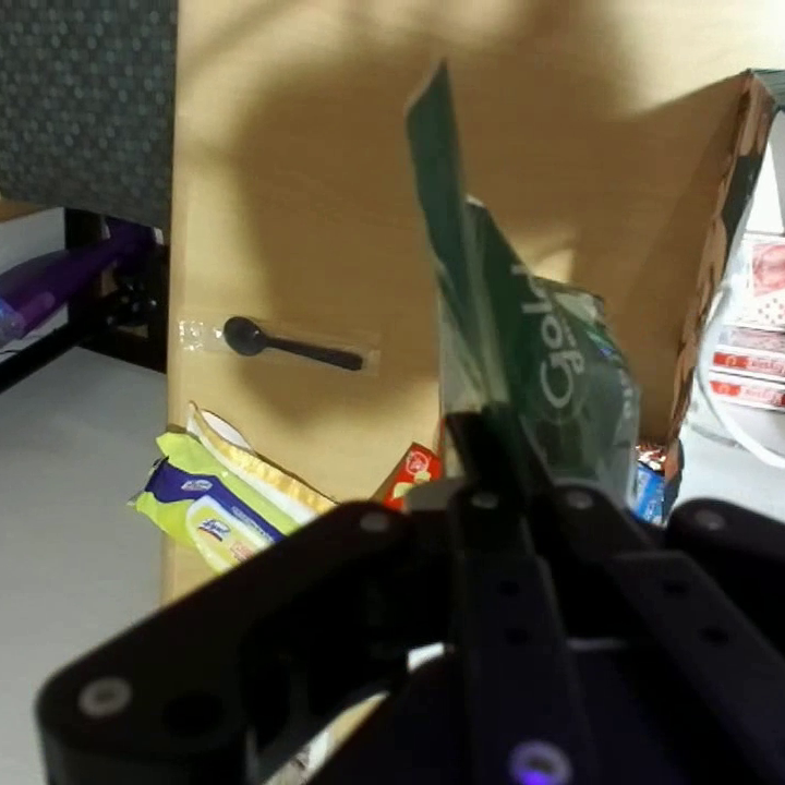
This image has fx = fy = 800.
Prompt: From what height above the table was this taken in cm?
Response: 61.9 cm

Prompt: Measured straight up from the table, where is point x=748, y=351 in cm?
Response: 4.2 cm

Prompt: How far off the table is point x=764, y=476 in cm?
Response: 13.7 cm

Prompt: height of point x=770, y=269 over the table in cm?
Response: 1.6 cm

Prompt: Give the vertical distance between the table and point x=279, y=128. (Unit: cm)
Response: 0.0 cm

